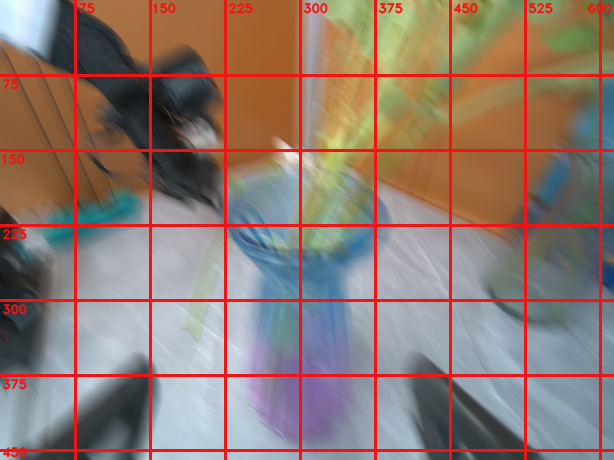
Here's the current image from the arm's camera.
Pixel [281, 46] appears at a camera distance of 72.1cm.
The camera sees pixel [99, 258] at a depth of 42.8cm.
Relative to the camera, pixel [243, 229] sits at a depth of 16.2cm.
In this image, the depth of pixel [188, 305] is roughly 36.7cm.
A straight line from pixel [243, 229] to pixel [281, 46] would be 74.3cm long.
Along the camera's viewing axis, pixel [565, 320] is 37.6cm out.
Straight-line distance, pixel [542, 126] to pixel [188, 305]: 64.3cm.
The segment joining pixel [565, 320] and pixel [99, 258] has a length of 71.2cm.
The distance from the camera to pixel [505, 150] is 52.8cm.
